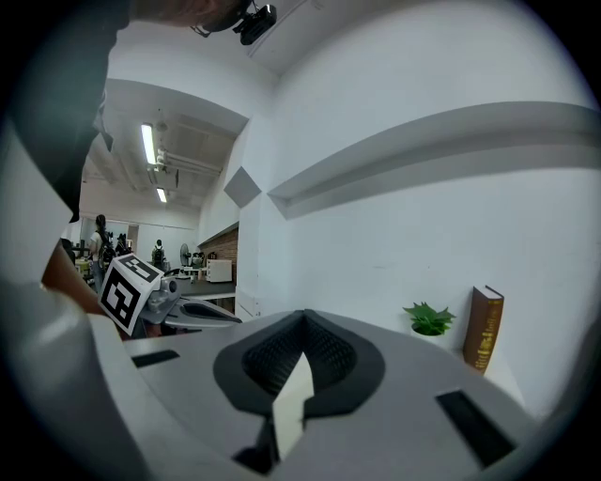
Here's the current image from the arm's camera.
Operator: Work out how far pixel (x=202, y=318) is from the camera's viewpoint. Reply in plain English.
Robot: 0.15 m from the camera.
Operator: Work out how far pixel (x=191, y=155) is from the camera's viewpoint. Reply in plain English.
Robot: 2.27 m from the camera.
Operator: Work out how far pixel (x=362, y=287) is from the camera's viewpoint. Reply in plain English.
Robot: 0.55 m from the camera.
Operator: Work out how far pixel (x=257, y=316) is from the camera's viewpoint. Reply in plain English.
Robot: 0.75 m from the camera.
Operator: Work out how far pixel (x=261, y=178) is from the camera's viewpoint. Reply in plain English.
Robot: 0.87 m from the camera.
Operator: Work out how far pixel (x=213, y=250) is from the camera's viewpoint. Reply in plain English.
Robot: 2.73 m from the camera.
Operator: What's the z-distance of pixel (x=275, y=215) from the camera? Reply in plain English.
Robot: Somewhere near 0.91 m.
